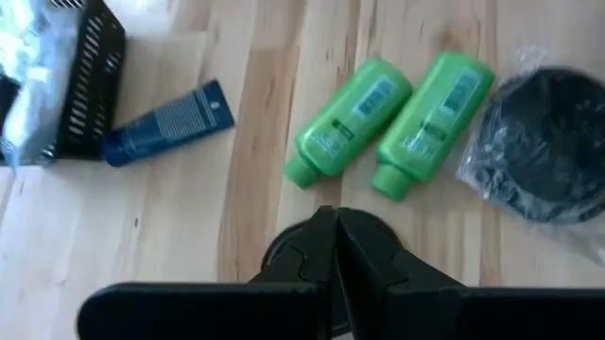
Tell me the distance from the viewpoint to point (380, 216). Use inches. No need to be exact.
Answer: Around 8 in.
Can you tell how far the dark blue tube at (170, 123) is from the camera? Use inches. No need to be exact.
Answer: Roughly 9 in.
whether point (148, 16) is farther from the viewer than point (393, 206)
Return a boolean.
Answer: True
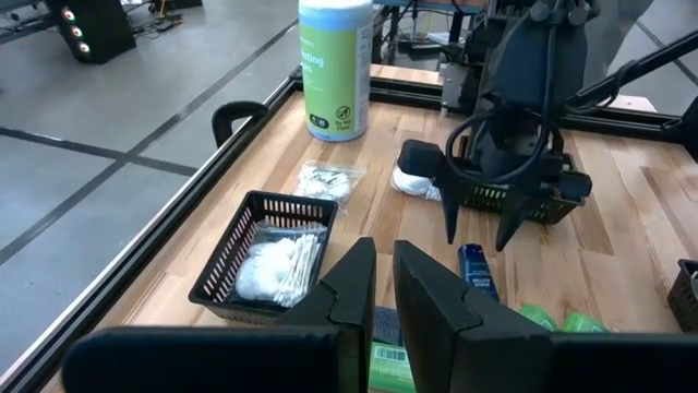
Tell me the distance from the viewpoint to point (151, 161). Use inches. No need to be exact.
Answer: Around 80 in.
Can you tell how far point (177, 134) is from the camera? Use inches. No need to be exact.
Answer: Roughly 89 in.
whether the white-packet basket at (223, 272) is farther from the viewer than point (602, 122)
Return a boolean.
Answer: False
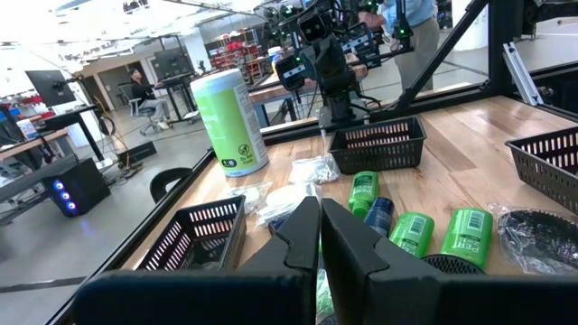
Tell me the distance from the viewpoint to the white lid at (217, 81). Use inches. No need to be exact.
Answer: Around 22 in.
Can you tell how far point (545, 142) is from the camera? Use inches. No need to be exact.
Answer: Roughly 14 in.
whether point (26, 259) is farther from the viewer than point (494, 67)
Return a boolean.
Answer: True
